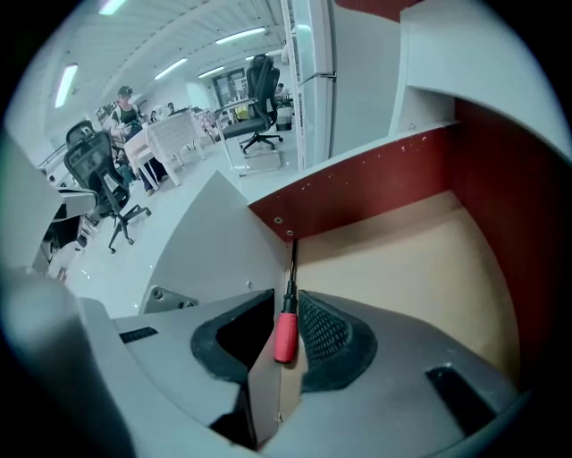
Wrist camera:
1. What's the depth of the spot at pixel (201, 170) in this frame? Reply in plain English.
The distance between the lens and the spot at pixel (201, 170) is 159 cm.
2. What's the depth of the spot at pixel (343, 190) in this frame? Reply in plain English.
The distance between the lens and the spot at pixel (343, 190) is 15 cm.
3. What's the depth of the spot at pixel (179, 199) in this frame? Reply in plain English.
The distance between the lens and the spot at pixel (179, 199) is 122 cm.
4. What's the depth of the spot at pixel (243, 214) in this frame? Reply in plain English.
The distance between the lens and the spot at pixel (243, 214) is 16 cm.
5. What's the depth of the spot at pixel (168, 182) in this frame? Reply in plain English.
The distance between the lens and the spot at pixel (168, 182) is 156 cm.
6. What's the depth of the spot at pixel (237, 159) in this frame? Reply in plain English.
The distance between the lens and the spot at pixel (237, 159) is 162 cm.
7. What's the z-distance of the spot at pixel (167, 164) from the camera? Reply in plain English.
The spot at pixel (167, 164) has a depth from the camera of 117 cm.
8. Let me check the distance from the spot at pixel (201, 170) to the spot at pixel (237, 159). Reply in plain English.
The spot at pixel (201, 170) and the spot at pixel (237, 159) are 52 cm apart.
